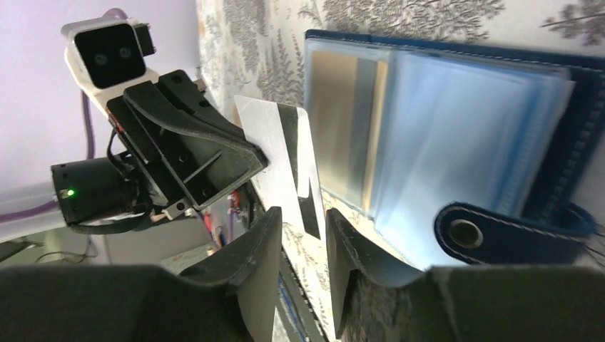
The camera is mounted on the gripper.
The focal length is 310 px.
deeper of point (307, 195) and point (336, 280) = Point (307, 195).
deeper of point (449, 48) and the thin silver plastic credit card at (267, 131) = The thin silver plastic credit card at (267, 131).
deeper of point (204, 155) and point (481, 71) = Point (204, 155).
